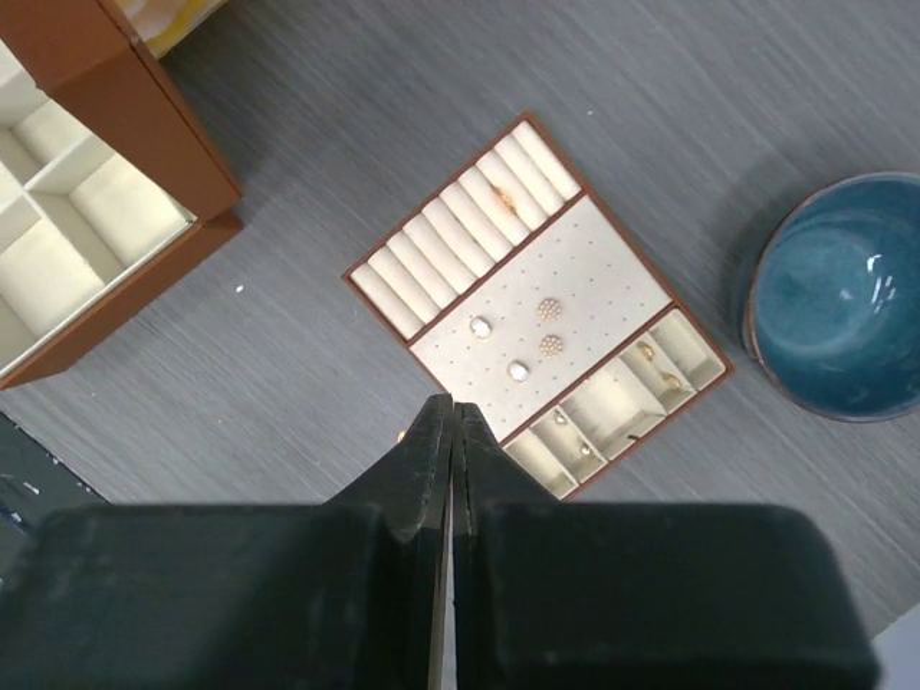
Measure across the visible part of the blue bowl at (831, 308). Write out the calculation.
True span ≈ 13.0 cm
Edges: (830, 187), (830, 417)
Apparent span = 417 - 187 = 230 px
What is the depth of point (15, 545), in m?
0.420
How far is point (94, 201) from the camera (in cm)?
37.2
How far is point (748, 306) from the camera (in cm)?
31.9
